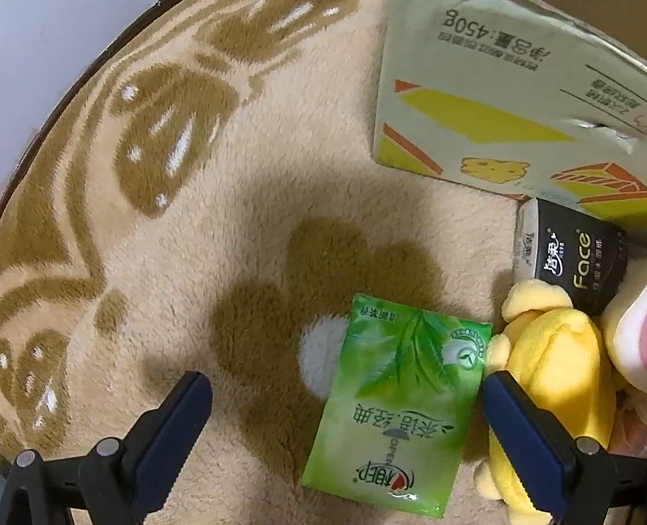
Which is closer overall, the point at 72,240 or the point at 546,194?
the point at 546,194

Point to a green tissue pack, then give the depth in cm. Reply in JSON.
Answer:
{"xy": [397, 403], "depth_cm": 10.2}

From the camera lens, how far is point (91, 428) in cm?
13.3

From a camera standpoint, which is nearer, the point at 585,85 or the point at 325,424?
the point at 585,85

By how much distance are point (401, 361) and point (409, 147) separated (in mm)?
81

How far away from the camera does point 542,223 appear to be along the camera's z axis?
124 millimetres

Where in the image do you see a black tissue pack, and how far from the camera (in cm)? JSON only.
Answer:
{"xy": [573, 267], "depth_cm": 12.0}

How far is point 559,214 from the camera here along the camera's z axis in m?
0.12

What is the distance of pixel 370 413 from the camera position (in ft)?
0.34

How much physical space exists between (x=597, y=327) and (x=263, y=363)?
5.80 inches

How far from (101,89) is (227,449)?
0.26 meters

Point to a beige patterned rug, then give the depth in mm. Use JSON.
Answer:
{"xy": [187, 249], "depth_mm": 149}

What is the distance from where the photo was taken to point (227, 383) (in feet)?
0.44

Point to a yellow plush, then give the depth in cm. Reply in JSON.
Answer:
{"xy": [556, 376], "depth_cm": 9.0}

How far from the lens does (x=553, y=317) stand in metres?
0.10

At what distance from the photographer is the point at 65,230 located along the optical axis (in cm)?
17.2

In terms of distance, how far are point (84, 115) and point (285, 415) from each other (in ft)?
0.81

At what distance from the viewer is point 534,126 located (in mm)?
83

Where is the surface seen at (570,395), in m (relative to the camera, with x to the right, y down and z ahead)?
(0.086, 0.046, 0.088)

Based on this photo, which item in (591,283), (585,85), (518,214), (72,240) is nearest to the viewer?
(585,85)

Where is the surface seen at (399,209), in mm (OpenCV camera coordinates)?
(34, -24, 151)
